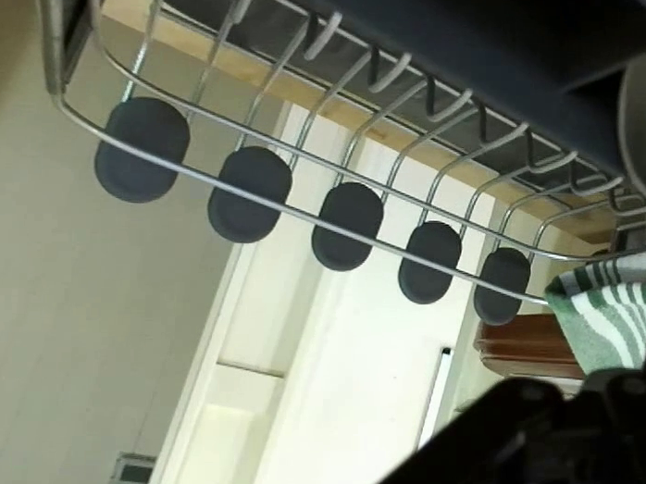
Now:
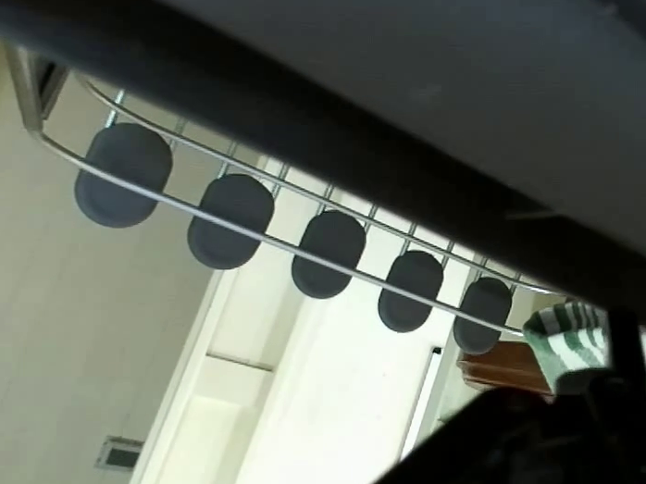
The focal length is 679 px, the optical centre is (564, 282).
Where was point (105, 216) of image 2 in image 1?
[126, 190]
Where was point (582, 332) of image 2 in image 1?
[606, 290]
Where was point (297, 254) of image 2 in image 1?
[317, 225]
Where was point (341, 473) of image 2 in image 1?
[357, 476]
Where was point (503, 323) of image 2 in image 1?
[523, 291]
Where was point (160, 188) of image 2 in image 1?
[179, 160]
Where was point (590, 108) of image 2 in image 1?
out of view
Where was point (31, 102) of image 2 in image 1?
[56, 56]
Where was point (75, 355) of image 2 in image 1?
[85, 372]
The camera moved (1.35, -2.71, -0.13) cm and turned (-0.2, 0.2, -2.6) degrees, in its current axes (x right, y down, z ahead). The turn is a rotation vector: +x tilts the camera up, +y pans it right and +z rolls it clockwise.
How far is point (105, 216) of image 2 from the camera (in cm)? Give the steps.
Same point in image 1: (126, 190)
Lens distortion: small
With the camera's turn undone = (126, 190) rotated by (0.2, -0.2, 2.6) degrees = (127, 167)
Disparity in y = 167 - 216 = -49 px
Pixels from centre = 167 - 282 = -115 px
Depth = (focal length · move down - pixels from centre · move ahead) / disparity = (679 · (-2.71) - (-115) · (-0.13)) / (-49) = (-1840.09 - 14.95) / (-49) = -1855.04 / (-49) = 37.9 cm
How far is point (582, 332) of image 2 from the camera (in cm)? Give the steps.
Same point in image 1: (606, 290)
Lens distortion: small
With the camera's turn undone = (606, 290) rotated by (0.2, -0.2, 2.6) degrees = (603, 289)
Disparity in y = 289 - 332 = -43 px
Pixels from centre = 289 - 282 = 7 px
Depth = (focal length · move down - pixels from centre · move ahead) / disparity = (679 · (-2.71) - 7 · (-0.13)) / (-43) = (-1840.09 - (-0.91)) / (-43) = -1839.18 / (-43) = 42.8 cm
